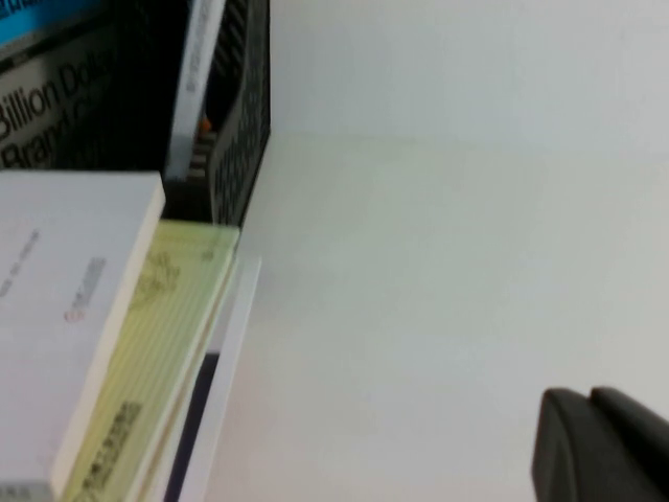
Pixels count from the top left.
Compare the depth of pixel (646, 213) and pixel (532, 407); which is closer to the camera?
=> pixel (532, 407)
How far from pixel (444, 258) is pixel (646, 213) (inches)? Just the number.
=> 7.1
Which is nearer in depth, pixel (444, 258) or pixel (33, 254)?
=> pixel (33, 254)
